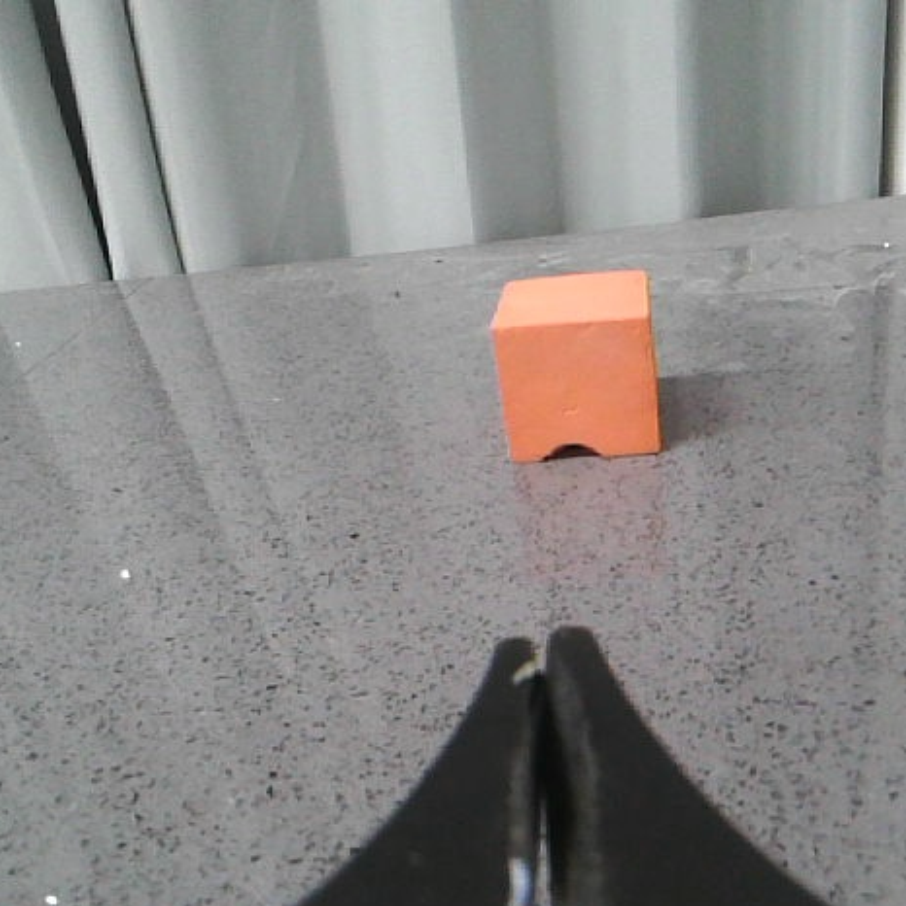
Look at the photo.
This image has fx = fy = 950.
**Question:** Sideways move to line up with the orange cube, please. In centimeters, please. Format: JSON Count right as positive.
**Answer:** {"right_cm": 1}

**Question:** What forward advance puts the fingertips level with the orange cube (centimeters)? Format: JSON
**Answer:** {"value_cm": 25}

